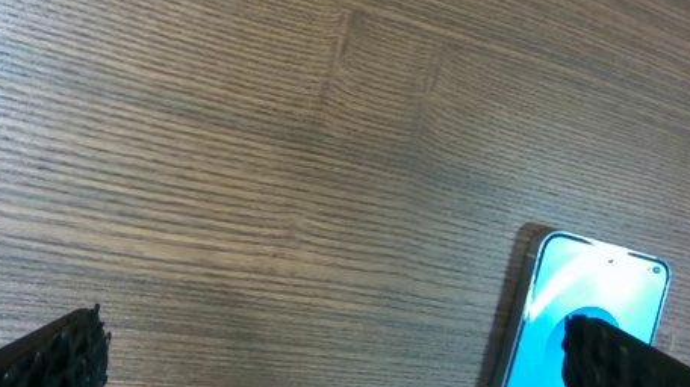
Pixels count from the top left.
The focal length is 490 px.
gripper pushed 1 inch where it points... still short of the phone?
A: Yes
B: No
Answer:
A
If I wanted my jaws lined up with the phone, how far would I slide sideways?
A: right by 4.0 inches
B: left by 4.0 inches
Answer:
A
